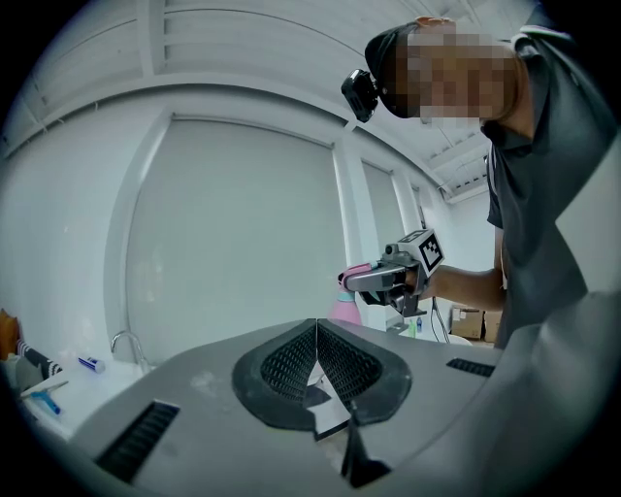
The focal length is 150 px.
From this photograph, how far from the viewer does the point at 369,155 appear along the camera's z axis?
4.953 feet

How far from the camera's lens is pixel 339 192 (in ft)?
4.19

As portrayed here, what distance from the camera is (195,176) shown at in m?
0.77

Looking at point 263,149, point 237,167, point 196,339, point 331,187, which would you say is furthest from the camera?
point 331,187

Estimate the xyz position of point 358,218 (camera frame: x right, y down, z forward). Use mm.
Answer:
(362, -232, 1103)

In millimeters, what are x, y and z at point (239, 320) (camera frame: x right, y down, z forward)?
(-431, 427, 763)

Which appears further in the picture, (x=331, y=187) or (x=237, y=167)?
(x=331, y=187)

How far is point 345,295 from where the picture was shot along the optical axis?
24.9cm

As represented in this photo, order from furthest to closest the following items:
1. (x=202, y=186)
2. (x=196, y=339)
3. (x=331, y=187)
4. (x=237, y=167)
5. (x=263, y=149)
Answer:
(x=331, y=187) > (x=263, y=149) > (x=237, y=167) > (x=202, y=186) > (x=196, y=339)

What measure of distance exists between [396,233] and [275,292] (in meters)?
1.49

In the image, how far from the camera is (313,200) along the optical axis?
1.14 meters

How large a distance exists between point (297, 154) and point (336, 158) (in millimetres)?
405

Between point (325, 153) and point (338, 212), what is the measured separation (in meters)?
0.64

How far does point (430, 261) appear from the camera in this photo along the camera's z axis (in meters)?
0.23

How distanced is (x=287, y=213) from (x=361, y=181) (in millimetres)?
737

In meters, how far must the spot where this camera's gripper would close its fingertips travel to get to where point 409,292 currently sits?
0.22

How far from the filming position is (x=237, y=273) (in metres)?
0.81

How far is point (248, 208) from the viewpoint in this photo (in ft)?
2.96

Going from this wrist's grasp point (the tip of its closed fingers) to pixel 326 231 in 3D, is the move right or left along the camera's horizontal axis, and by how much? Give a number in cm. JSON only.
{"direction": "right", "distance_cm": 10.5}

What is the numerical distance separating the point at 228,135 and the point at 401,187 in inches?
79.82

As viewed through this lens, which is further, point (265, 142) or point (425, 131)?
point (425, 131)

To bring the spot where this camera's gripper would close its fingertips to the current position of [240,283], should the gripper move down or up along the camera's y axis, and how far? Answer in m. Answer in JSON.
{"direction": "down", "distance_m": 0.157}

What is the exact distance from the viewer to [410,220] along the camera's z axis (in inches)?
63.85

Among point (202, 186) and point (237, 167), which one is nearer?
point (202, 186)

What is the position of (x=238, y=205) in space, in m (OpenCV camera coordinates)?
(-0.480, -0.282, 0.874)

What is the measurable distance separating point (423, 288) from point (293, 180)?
1.12 meters

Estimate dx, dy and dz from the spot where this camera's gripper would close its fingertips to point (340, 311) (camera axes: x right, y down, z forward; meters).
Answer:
(0.042, 0.059, 0.138)
